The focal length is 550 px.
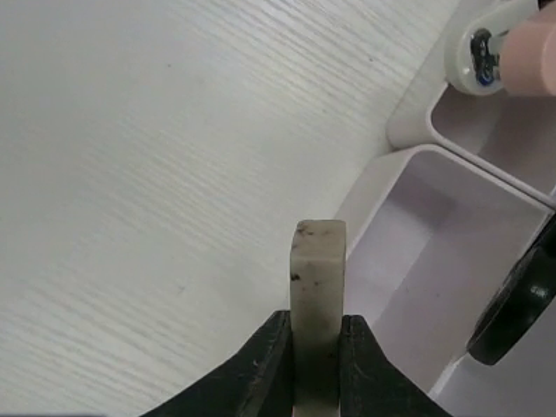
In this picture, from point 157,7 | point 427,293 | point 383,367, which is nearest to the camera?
point 383,367

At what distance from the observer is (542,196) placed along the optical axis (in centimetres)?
17.4

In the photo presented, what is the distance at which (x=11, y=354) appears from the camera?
0.266 meters

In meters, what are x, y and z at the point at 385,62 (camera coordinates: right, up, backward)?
(0.051, 0.069, -0.262)

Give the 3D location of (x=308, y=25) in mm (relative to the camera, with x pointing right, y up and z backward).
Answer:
(15, 84, -260)

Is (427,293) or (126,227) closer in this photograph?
(427,293)

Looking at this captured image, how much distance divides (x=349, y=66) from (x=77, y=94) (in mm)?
124

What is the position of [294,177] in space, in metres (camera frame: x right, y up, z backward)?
(0.008, 0.015, -0.264)

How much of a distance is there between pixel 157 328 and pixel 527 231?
0.175 m

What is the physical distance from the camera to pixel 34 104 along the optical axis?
26.0cm

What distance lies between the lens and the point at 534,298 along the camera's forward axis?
12.7cm

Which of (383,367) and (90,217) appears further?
(90,217)

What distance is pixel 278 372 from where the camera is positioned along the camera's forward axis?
100 millimetres

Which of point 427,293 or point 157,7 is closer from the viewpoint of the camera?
point 427,293

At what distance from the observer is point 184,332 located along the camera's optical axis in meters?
0.267

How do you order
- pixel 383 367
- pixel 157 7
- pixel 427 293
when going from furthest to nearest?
pixel 157 7, pixel 427 293, pixel 383 367

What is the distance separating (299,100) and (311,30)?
0.105ft

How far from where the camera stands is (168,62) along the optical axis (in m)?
0.259

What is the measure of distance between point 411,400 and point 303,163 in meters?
0.189

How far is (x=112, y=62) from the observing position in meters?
0.259

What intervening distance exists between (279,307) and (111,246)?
84mm

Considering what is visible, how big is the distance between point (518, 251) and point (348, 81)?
0.121 m

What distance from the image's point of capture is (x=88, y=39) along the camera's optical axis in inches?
10.18
